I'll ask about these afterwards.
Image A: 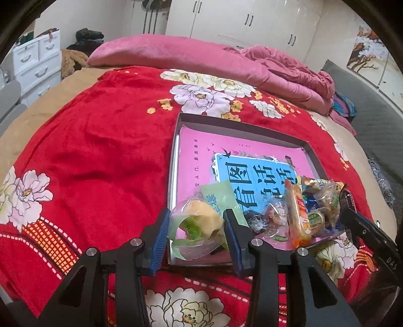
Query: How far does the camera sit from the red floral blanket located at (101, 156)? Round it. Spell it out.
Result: nineteen centimetres
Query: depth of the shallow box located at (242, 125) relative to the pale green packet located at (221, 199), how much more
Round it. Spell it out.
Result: thirteen centimetres
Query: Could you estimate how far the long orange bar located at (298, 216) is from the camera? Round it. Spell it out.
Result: seventeen centimetres
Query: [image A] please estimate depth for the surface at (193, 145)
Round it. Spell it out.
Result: twenty-four centimetres
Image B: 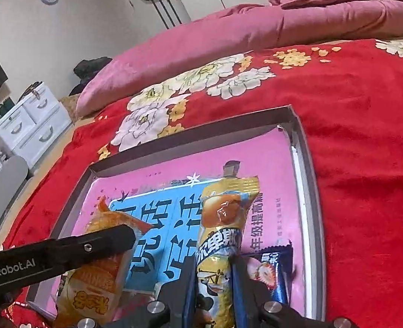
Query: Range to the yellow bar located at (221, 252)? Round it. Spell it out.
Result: ten centimetres
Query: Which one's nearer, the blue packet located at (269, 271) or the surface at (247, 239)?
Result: the blue packet located at (269, 271)
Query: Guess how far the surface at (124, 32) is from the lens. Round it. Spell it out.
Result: two hundred sixty-seven centimetres
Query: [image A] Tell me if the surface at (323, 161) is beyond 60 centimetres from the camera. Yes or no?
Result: no
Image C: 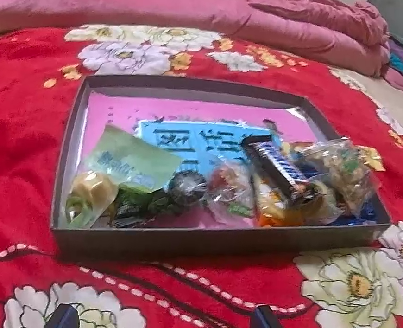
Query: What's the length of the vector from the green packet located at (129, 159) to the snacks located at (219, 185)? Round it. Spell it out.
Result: seven centimetres
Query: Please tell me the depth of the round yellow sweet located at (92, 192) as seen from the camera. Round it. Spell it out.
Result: eighteen centimetres
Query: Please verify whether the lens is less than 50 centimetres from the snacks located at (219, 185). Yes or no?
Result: yes
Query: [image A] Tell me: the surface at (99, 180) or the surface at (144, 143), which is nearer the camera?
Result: the surface at (99, 180)
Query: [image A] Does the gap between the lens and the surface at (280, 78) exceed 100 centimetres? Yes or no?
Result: no
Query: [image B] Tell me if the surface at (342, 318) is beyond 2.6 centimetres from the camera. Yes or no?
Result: yes
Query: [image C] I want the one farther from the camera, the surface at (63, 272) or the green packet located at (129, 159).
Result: the green packet located at (129, 159)
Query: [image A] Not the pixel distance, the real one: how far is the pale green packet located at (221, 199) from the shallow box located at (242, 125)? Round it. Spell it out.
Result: eighteen centimetres
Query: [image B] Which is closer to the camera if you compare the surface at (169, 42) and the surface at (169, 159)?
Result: the surface at (169, 159)
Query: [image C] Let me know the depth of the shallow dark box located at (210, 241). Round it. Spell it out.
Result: nineteen centimetres
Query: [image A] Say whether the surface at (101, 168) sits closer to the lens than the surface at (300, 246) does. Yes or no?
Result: no
